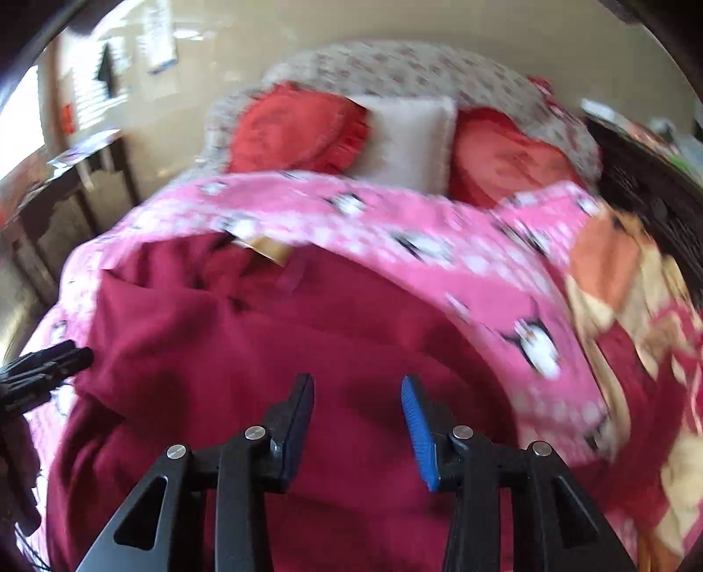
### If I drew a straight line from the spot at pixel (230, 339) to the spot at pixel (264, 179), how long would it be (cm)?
25.4 cm

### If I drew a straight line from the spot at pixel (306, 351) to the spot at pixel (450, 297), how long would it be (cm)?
10.8 cm

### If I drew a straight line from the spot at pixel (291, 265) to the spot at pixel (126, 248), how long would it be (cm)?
26.8 cm

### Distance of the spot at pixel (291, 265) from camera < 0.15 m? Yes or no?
no

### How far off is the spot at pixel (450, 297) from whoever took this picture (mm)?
188 mm

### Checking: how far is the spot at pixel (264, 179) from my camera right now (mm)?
321 mm

